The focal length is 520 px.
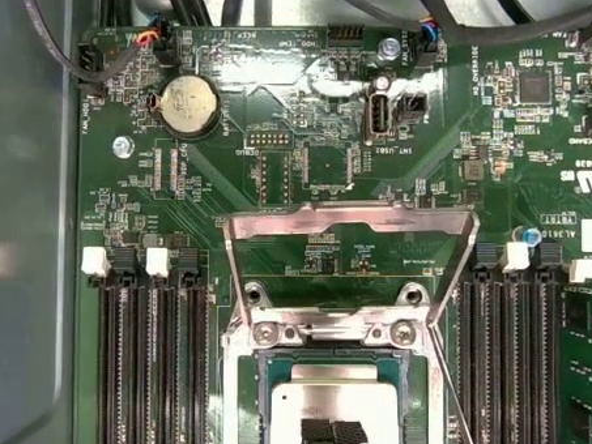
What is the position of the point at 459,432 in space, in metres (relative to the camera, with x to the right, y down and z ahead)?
(0.056, 0.073, 0.177)

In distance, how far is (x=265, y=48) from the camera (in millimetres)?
185

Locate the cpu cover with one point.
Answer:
[352, 220]

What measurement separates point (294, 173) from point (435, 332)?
0.242ft

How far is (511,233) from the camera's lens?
18.2cm

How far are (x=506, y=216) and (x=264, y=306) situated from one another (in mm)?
91

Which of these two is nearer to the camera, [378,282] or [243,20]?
[378,282]

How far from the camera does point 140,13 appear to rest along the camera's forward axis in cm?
20.4

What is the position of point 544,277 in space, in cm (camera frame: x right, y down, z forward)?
(8.3, 1.9, 17.1)

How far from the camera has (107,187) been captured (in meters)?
0.183

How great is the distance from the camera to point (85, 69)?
0.176 metres

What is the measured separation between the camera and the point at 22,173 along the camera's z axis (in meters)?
0.153

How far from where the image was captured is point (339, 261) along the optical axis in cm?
18.1

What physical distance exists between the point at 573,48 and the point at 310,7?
98 millimetres

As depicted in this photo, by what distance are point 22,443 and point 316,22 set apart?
0.176 metres

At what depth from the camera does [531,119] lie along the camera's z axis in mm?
184

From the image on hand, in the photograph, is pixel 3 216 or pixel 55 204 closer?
pixel 3 216
